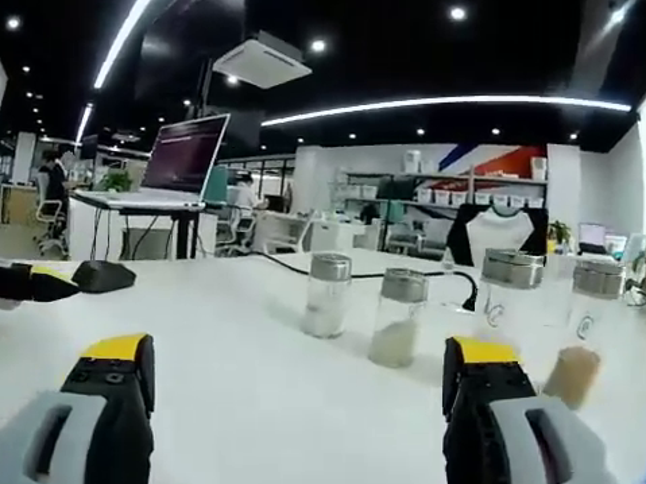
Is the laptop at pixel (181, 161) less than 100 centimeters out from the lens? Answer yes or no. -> Yes.
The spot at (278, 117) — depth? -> 484.1 centimeters.
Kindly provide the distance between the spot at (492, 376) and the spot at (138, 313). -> 32.7 centimeters.
